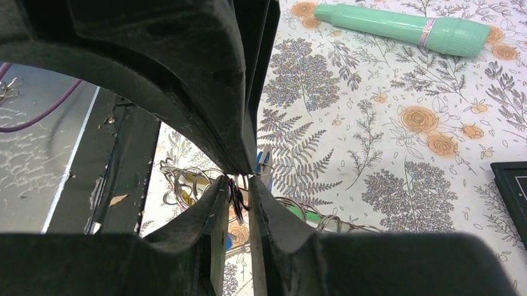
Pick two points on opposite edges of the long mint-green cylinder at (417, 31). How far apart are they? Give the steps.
Physical size ≈ 22.9 cm
Opposite edges: (315, 16), (485, 41)
Size in the image = √((485 - 315)² + (41 - 16)²) = 172 px
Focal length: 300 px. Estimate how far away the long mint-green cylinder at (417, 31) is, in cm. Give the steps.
Depth = focal length × physical size / size in the image = 300 × 22.9 / 172 = 39.9 cm
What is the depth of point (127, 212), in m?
0.366
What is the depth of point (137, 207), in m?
0.366
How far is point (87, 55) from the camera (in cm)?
6.5
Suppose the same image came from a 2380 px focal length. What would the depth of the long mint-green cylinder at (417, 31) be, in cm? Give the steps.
Depth = focal length × physical size / size in the image = 2380 × 22.9 / 172 = 316.9 cm
